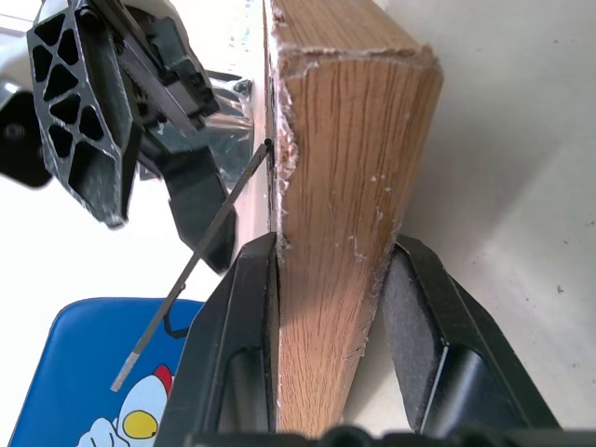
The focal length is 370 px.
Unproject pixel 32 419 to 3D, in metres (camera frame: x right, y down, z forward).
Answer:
(-0.169, 0.124, 0.230)

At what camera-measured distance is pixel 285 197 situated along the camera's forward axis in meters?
0.071

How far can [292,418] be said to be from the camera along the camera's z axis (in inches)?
5.90

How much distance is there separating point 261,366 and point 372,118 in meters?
0.047

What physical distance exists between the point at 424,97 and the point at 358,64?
0.013m

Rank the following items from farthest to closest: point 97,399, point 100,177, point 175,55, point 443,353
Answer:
point 97,399 → point 175,55 → point 100,177 → point 443,353

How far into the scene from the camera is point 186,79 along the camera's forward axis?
0.141m

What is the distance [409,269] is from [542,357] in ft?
0.120

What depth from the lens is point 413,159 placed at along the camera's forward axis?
0.070 m

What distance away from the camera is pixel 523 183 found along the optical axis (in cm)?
8.5

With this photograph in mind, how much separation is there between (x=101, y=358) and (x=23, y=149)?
17.4 cm

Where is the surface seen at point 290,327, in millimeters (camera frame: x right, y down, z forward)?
(-2, 28, 101)

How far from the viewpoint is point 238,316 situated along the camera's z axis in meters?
0.065

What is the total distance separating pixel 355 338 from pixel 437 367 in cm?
4.8

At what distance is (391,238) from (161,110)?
11.4cm

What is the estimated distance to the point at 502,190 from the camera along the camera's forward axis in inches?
3.51

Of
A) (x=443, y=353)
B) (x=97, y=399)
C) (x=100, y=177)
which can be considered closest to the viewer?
(x=443, y=353)

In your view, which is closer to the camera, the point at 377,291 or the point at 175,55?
the point at 377,291

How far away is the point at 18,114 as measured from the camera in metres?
0.136

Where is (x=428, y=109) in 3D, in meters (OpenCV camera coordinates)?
(0.023, -0.021, 0.065)

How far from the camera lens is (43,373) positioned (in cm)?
24.8

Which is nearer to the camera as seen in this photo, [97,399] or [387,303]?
[387,303]
